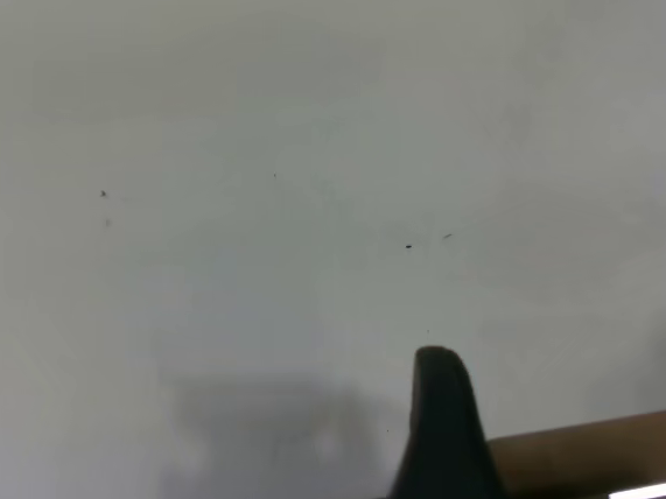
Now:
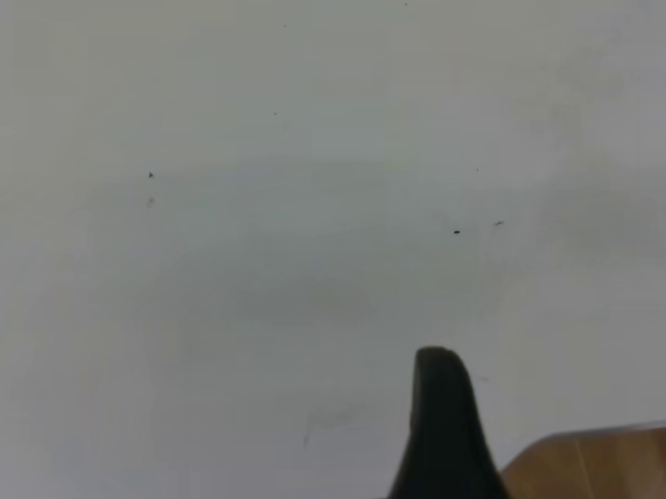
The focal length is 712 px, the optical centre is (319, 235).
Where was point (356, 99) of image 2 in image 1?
[306, 104]
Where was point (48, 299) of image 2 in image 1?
[18, 336]
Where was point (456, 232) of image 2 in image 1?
[408, 247]
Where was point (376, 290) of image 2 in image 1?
[331, 313]
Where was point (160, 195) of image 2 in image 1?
[115, 220]
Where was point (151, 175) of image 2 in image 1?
[103, 193]
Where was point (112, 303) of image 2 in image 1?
[81, 338]
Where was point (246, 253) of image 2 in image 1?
[206, 280]
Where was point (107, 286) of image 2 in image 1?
[74, 320]
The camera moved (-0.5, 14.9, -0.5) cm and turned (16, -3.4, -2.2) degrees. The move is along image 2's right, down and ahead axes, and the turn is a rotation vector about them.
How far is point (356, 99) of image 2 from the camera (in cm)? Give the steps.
Same point in image 1: (306, 104)
Lens distortion: small
With the camera's turn undone = (306, 104) rotated by (-16, 3.4, 2.2) degrees = (350, 305)
Parallax in y = 305 − 99 = 206 px
Pixels from centre = 305 − 235 = 70 px
Depth = (focal length × move down − pixels from centre × move ahead) / parallax = (712 × 14.9 − 70 × (-0.5)) / 206 = (10608.8 − (-35)) / 206 = 10643.8 / 206 = 51.7 cm
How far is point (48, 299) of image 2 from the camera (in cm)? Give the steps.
Same point in image 1: (18, 336)
Lens distortion: small
With the camera's turn undone = (18, 336) rotated by (-16, 3.4, 2.2) degrees = (37, 536)
Parallax in y = 536 − 299 = 237 px
Pixels from centre = 536 − 235 = 301 px
Depth = (focal length × move down − pixels from centre × move ahead) / parallax = (712 × 14.9 − 301 × (-0.5)) / 237 = (10608.8 − (-150.5)) / 237 = 10759.3 / 237 = 45.4 cm
